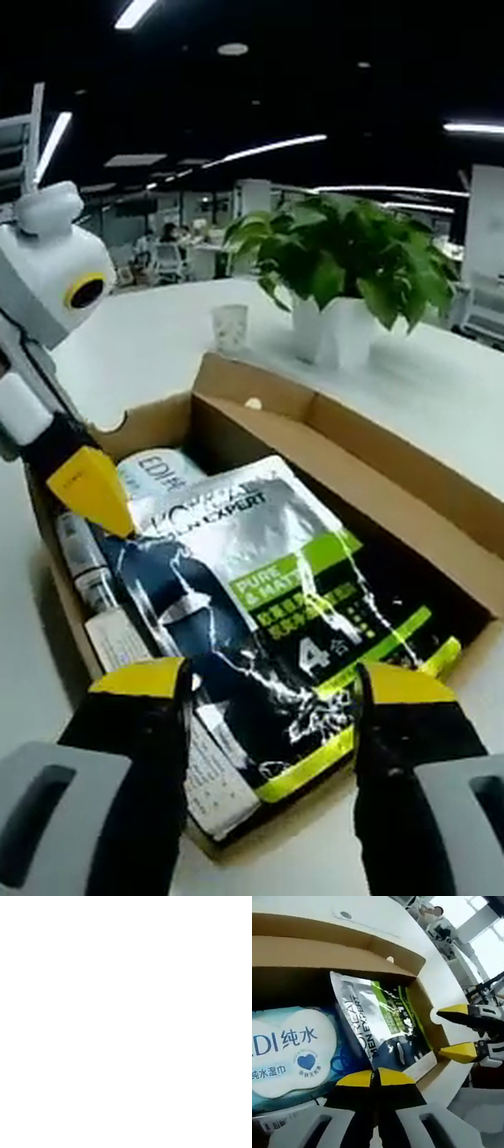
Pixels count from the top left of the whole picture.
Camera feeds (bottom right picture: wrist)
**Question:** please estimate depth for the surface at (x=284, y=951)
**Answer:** 13.5 cm

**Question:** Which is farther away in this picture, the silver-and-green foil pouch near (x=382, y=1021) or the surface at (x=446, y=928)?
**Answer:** the surface at (x=446, y=928)

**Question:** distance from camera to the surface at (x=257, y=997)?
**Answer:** 11.5 cm

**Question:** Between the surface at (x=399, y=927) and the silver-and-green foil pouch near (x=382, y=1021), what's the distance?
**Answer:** 60.6 cm

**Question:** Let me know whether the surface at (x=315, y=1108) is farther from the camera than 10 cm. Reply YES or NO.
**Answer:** NO

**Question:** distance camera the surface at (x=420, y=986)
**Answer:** 24.2 cm

